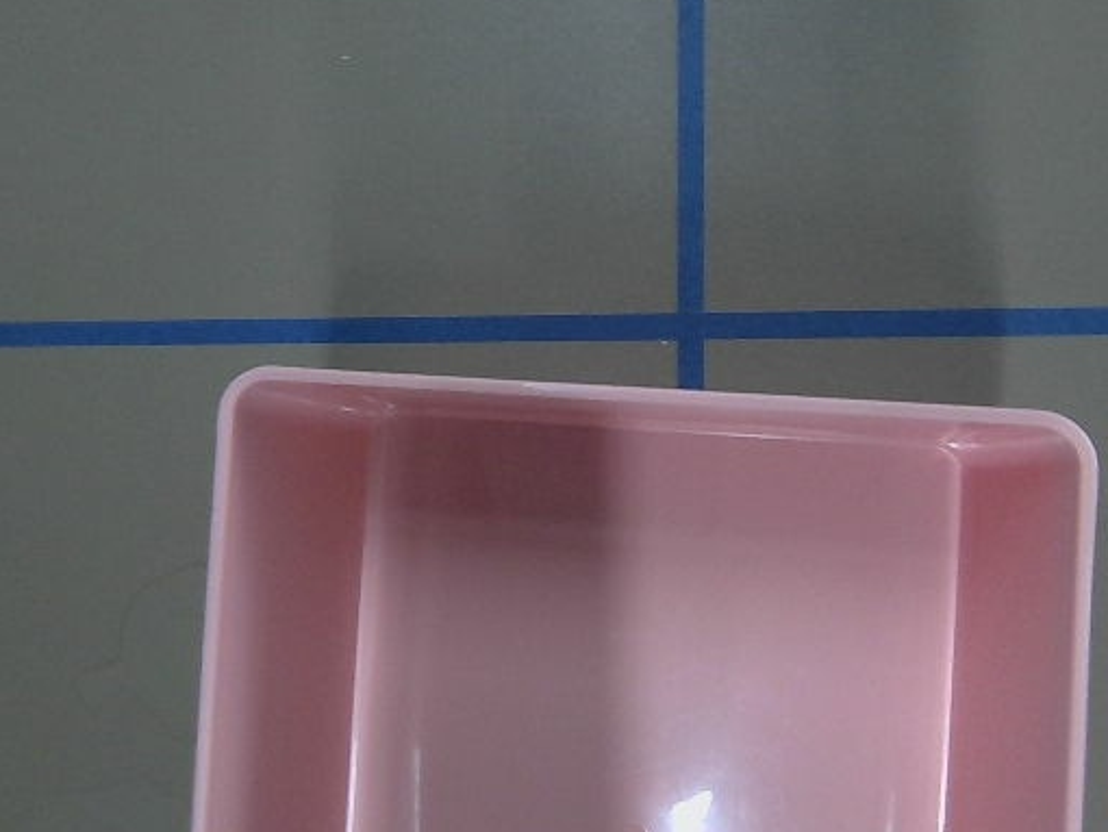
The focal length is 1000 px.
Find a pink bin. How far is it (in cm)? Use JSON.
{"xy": [561, 652], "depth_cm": 38.3}
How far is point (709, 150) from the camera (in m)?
0.385
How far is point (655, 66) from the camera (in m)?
0.388
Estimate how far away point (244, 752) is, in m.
0.318
